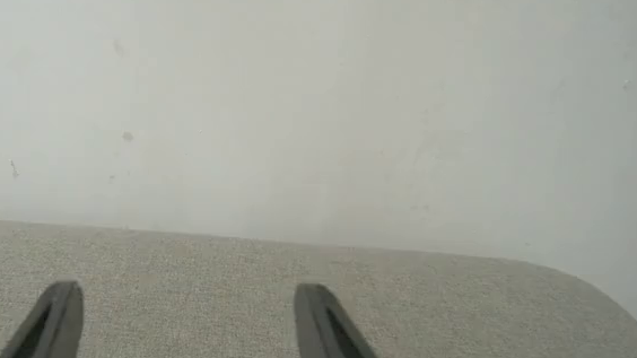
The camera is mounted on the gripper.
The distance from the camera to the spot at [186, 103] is 535 millimetres.
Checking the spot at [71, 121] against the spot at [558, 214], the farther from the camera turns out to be the spot at [558, 214].
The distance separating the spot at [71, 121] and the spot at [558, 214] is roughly 503 millimetres.
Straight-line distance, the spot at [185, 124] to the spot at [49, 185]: 165 millimetres.
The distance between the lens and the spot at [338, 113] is 558 millimetres.
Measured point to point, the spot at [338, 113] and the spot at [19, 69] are 309 millimetres apart.
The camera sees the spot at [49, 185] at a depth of 552 millimetres.
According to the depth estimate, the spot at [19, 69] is 498 millimetres from the camera.
